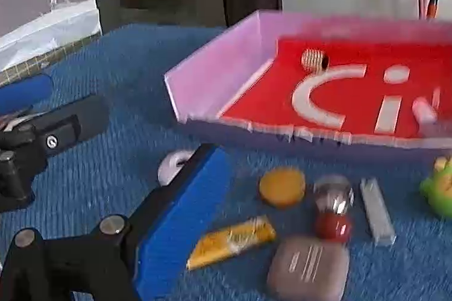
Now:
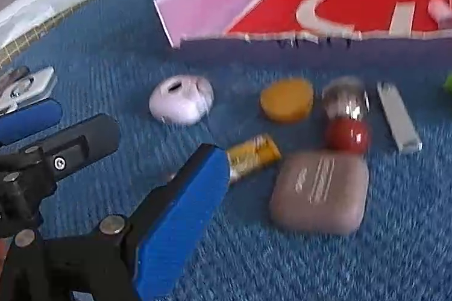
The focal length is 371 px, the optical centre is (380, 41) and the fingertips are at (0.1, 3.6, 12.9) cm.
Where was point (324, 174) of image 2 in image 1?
[313, 258]
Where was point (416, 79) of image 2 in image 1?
[395, 175]
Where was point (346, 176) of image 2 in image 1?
[331, 263]
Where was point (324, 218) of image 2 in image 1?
[311, 293]
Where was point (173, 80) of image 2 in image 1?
[179, 154]
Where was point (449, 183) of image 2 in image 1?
[415, 272]
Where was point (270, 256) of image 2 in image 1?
out of view
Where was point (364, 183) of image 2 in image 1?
[345, 268]
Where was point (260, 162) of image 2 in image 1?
[258, 240]
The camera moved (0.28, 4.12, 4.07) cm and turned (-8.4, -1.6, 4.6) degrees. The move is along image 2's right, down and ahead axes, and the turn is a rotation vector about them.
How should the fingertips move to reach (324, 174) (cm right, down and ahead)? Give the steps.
Match in image 1: (313, 258)
Lens distortion: too large to triangulate
Estimated depth ~ 18.2 cm
Right of the camera ~ -2.9 cm
Down from the camera ~ 6.9 cm
Offset = (right, down, depth) - fingertips = (-2.9, 6.9, 18.2) - (0.1, 3.6, 12.9) = (-3.0, 3.3, 5.3) cm
Would closing now pinch that exact spot? no
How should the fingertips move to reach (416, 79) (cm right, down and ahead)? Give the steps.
Match in image 1: (395, 175)
Lens distortion: too large to triangulate
Estimated depth ~ 27.6 cm
Right of the camera = (x - centre x) * depth / focal length = (416 - 380) * 27.6 / 371 = 2.7 cm
Down from the camera = (y - centre y) * depth / focal length = (79 - 41) * 27.6 / 371 = 2.8 cm
Offset = (right, down, depth) - fingertips = (2.7, 2.8, 27.6) - (0.1, 3.6, 12.9) = (2.6, -0.8, 14.7) cm
Would closing now pinch that exact spot? no
